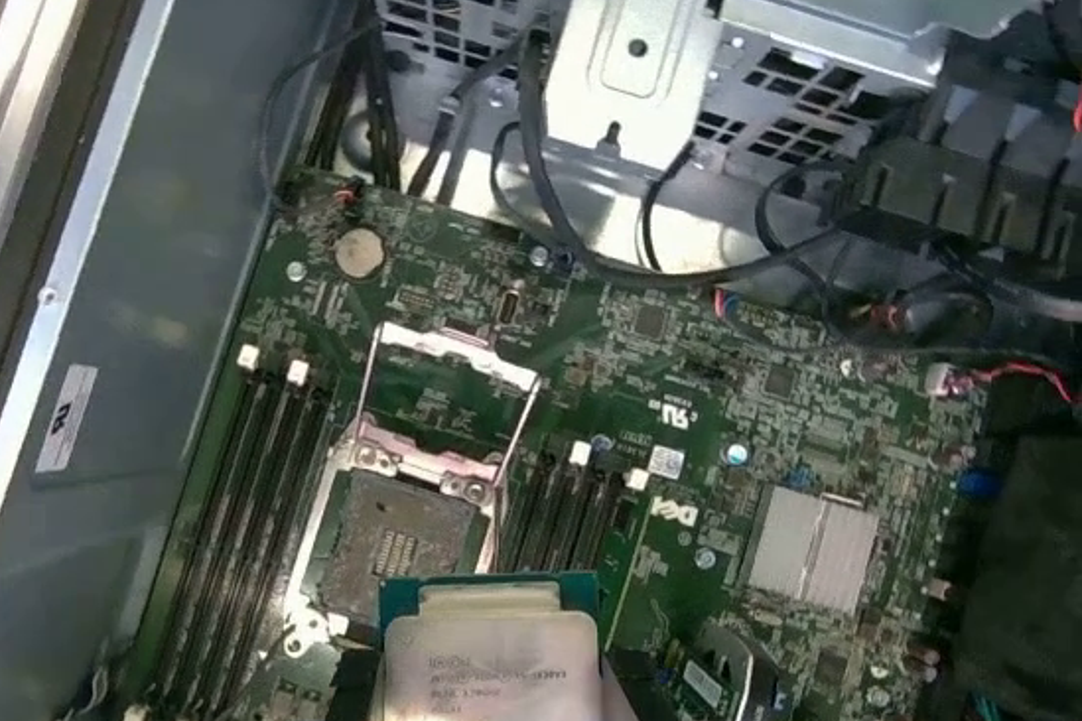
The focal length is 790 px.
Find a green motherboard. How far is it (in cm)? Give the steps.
Position in the image: (755, 491)
Endpoints: (200, 439), (907, 655)
Size in pixels = sqrt((907 - 200)**2 + (655 - 439)**2) = 739 px
Real size ~ 30.1 cm
Depth = focal length * real size / size in pixels = 790 * 30.1 / 739 = 32.2 cm
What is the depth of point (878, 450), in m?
0.32
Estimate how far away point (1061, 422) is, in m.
0.28
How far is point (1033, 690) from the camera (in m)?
0.26
